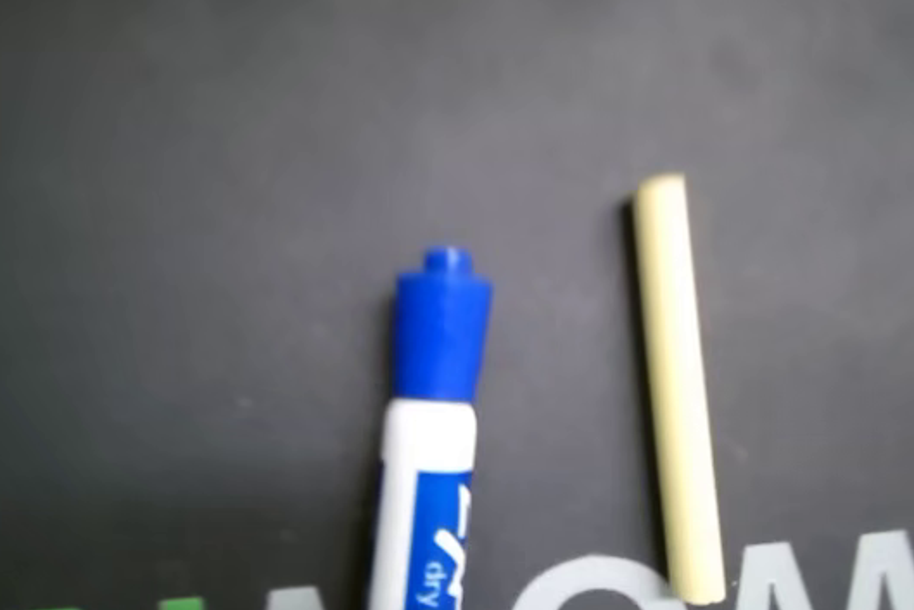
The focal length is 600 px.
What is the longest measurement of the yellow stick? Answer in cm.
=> Approx. 7.9 centimeters.
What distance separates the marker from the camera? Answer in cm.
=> Approx. 10.2 centimeters.
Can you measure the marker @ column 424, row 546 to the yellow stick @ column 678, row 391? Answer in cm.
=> Approx. 5.5 centimeters.
